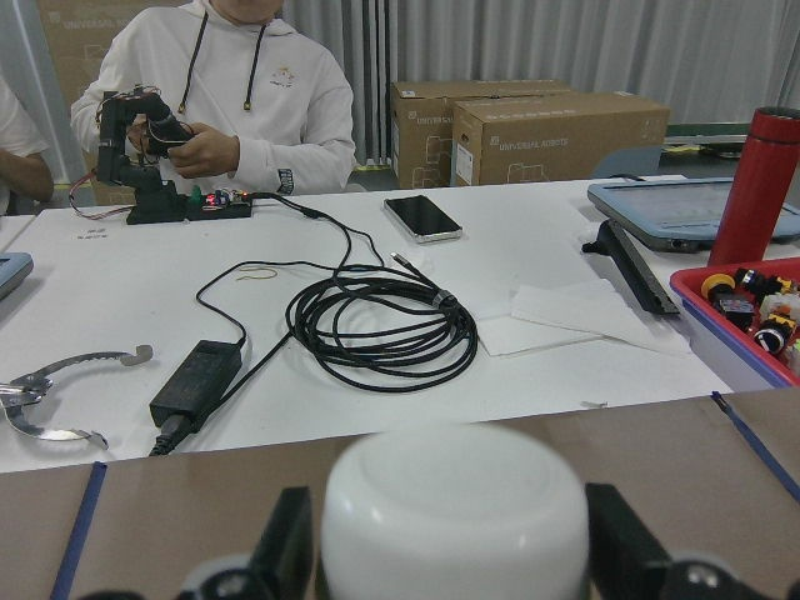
measured fingertip distance to the white cup: 1 in
